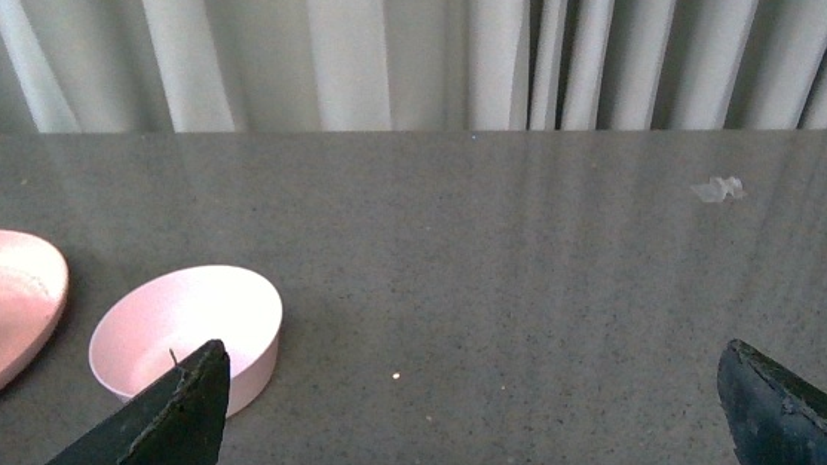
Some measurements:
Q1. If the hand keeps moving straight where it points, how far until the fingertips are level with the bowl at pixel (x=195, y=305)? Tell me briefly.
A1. Approx. 26.3 cm.

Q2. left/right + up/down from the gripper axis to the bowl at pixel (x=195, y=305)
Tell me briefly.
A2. Shift 17.5 cm left and 19.5 cm down.

